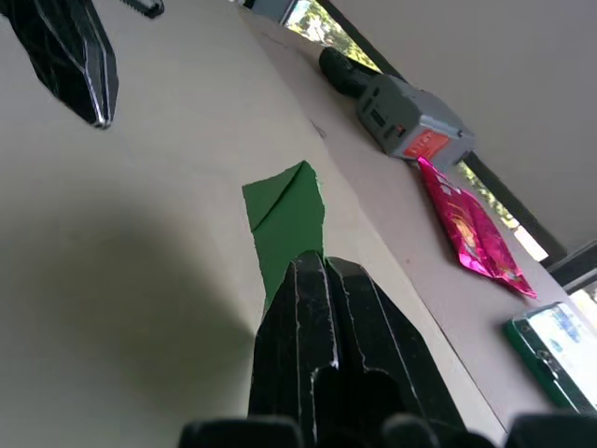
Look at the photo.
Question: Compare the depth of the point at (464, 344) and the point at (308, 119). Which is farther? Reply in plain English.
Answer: Seen from the camera, of the point at (464, 344) and the point at (308, 119) the further one is the point at (308, 119).

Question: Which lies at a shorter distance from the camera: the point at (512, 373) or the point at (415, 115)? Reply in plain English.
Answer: In the comparison between the point at (512, 373) and the point at (415, 115), the closer to the camera is the point at (512, 373).

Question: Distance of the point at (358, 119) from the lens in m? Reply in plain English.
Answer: The point at (358, 119) is at a depth of 0.506 m.

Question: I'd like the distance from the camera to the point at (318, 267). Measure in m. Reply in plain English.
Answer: The camera's distance to the point at (318, 267) comes out to 0.081 m.

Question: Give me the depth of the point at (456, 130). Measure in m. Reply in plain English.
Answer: The depth of the point at (456, 130) is 0.501 m.

